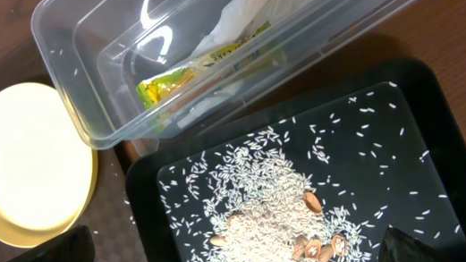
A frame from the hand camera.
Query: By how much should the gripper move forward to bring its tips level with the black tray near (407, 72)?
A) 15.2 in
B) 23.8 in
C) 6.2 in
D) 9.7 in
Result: C
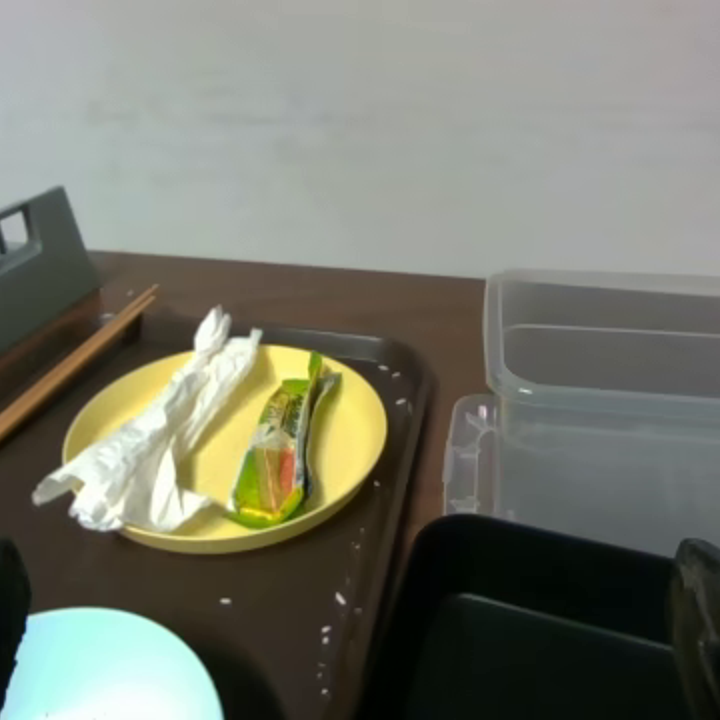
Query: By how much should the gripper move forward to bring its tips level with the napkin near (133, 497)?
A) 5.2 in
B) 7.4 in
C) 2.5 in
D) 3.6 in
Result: B
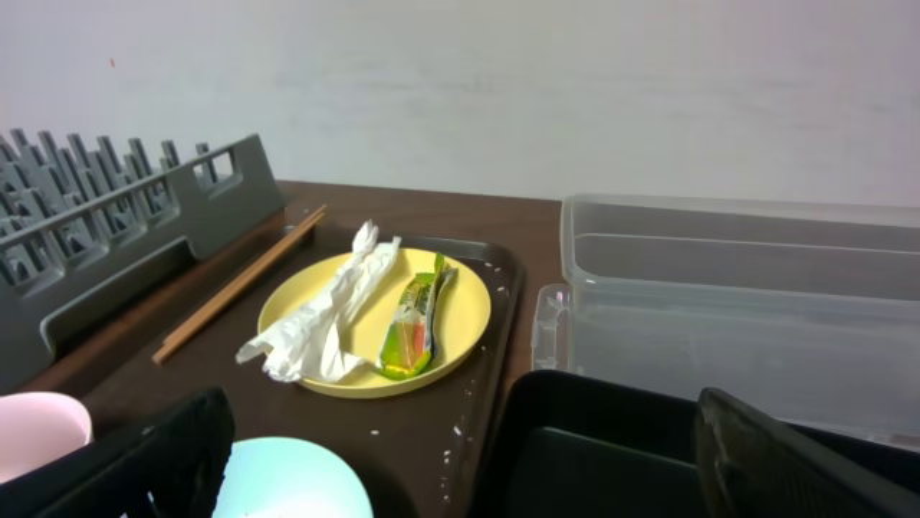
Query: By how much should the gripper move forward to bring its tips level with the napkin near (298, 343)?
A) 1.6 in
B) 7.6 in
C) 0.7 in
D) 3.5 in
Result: B
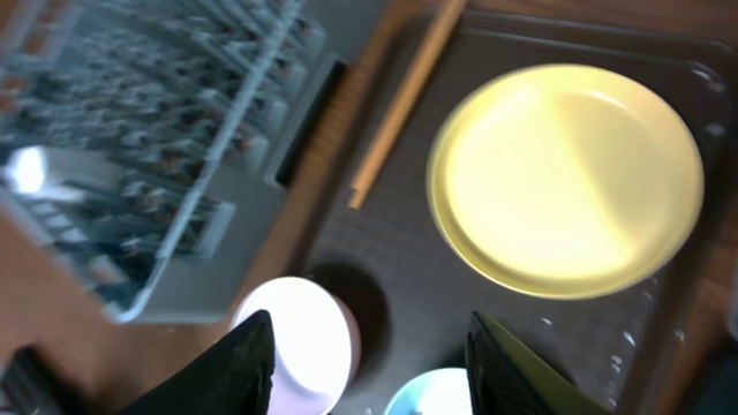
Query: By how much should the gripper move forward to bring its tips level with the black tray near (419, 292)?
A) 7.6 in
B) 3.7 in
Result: A
